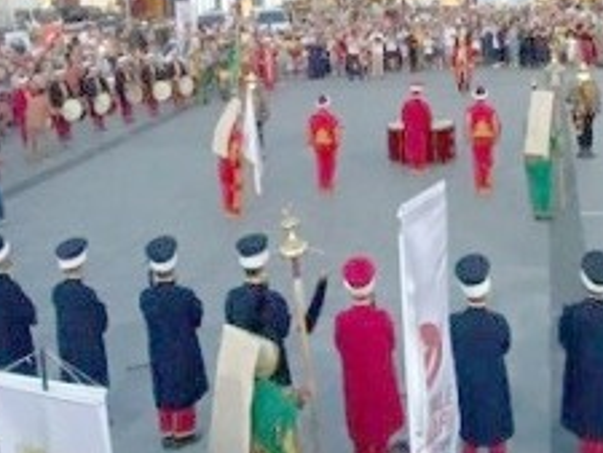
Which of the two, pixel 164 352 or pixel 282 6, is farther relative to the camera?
pixel 282 6

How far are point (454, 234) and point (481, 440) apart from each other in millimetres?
6641

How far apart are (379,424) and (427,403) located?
2.67 metres

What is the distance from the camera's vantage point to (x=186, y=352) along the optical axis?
841 cm

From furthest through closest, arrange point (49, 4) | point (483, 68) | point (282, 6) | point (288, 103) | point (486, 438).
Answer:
1. point (49, 4)
2. point (282, 6)
3. point (483, 68)
4. point (288, 103)
5. point (486, 438)

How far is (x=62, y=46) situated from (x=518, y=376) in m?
22.3

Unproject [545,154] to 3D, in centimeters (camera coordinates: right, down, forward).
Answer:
(281, -83, 1409)

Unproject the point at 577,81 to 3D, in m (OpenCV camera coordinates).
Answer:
(4.25, -2.23, 18.77)

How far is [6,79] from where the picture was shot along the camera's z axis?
964 inches

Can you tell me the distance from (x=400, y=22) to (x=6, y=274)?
89.5 feet

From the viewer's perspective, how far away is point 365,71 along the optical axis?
31.7 metres

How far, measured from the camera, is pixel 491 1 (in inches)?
1488

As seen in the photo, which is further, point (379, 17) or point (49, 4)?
point (49, 4)

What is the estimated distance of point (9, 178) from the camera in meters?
19.7

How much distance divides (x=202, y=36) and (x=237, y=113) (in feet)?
58.0

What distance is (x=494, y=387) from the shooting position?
24.3 ft

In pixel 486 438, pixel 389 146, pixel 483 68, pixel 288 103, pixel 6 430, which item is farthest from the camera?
pixel 483 68

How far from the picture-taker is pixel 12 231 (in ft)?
51.8

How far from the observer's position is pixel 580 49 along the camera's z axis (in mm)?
30186

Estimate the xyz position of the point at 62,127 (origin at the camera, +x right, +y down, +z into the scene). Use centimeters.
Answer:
(-428, -180, 2266)

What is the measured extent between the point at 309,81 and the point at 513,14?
6.85 metres

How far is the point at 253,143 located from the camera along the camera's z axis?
15.4 meters

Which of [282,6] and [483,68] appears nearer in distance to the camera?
[483,68]
